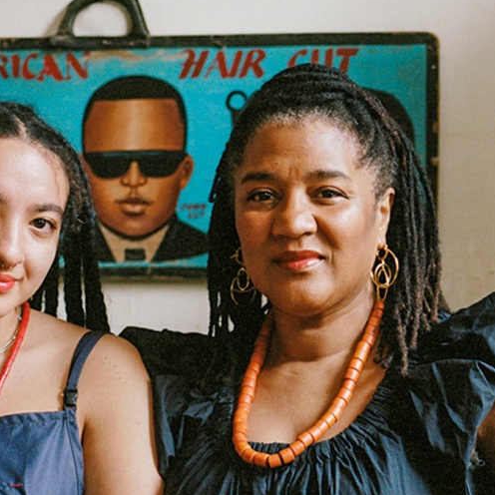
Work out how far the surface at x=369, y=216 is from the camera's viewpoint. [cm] The surface at x=369, y=216 sits about 193.4 cm away.
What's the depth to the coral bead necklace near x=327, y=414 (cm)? It's about 192.1 cm away.
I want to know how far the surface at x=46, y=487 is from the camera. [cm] 190.8 cm, roughly.
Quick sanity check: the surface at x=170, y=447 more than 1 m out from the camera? Yes
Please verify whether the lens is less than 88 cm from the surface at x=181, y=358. No
